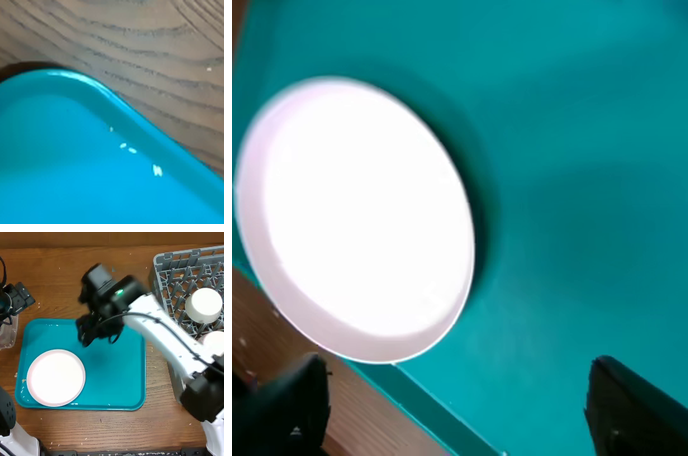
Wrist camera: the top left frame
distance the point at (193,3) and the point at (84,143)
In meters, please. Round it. 0.10
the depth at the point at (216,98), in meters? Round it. 0.28
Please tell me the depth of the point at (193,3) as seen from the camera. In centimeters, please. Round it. 26
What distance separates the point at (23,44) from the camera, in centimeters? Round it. 24
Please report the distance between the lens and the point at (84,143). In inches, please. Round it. 10
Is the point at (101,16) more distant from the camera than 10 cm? Yep
